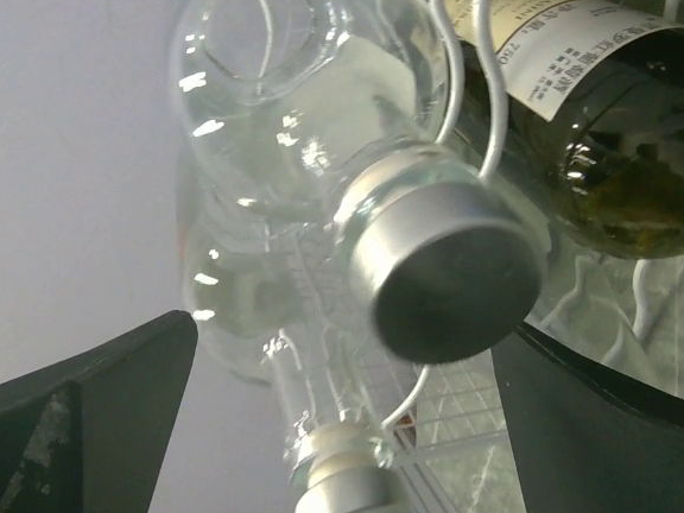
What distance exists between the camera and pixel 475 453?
15.88 inches

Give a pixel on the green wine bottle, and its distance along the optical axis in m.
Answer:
(607, 105), 0.151 m

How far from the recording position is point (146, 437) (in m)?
0.119

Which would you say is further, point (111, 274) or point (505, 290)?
point (111, 274)

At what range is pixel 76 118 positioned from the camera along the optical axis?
17.00 inches

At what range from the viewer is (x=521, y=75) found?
0.574 ft

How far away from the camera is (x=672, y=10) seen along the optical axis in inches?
7.27

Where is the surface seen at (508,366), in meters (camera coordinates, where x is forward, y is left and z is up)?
(0.130, -0.043, -0.028)

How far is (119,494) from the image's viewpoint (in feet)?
0.347

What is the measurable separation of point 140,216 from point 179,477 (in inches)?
10.65

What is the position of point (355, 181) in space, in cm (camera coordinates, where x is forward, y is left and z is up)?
(11.0, -0.3, 1.6)

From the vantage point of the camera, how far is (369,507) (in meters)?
0.141

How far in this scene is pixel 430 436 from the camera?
19.32 inches

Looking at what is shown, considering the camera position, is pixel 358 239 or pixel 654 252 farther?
pixel 654 252

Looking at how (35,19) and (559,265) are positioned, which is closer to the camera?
(559,265)

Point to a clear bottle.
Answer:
(298, 81)

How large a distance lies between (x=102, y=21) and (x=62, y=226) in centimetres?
17.3

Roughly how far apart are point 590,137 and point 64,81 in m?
0.418

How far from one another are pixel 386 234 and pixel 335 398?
0.317ft
